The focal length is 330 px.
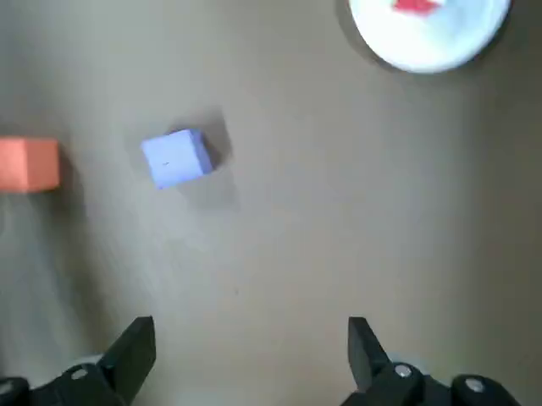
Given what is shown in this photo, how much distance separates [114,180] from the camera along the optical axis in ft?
1.49

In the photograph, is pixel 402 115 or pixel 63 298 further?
pixel 63 298

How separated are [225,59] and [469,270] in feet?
1.46

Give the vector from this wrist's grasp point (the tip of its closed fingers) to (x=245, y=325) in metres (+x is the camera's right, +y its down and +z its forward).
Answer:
(-0.032, 0.129, 0.340)

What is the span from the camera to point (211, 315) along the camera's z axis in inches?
19.44

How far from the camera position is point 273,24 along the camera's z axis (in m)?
0.41

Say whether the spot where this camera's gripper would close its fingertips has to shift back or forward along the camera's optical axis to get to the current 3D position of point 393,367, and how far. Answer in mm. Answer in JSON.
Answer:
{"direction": "back", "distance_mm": 54}

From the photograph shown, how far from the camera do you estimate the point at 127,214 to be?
0.46 m

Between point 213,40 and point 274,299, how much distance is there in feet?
1.20

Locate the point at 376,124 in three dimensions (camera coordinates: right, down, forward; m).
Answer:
(0.137, -0.105, 0.429)

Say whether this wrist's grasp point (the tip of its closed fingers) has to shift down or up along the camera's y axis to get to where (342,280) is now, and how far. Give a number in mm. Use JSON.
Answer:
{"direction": "down", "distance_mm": 56}

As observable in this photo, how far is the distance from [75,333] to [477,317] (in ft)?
2.01

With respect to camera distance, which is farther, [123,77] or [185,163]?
[123,77]

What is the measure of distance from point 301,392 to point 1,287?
1.606 ft

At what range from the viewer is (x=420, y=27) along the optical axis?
39.4 centimetres

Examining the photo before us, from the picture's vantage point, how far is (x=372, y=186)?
0.45m

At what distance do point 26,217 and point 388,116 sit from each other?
0.53 metres

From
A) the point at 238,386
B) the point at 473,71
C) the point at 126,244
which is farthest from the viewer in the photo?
the point at 238,386

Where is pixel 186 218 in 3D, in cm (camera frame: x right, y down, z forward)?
(-12.1, 2.0, 46.3)

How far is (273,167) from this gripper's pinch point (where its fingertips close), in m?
0.31

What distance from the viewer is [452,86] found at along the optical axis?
41.7 cm

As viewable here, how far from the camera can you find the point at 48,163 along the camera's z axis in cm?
43.1

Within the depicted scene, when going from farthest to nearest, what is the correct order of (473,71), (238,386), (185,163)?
(238,386) > (473,71) > (185,163)

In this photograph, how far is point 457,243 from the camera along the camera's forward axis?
460 millimetres

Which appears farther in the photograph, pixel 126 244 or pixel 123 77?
pixel 126 244

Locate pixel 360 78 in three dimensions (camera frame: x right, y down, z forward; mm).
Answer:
(113, -162, 418)

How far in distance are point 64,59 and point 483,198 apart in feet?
1.93
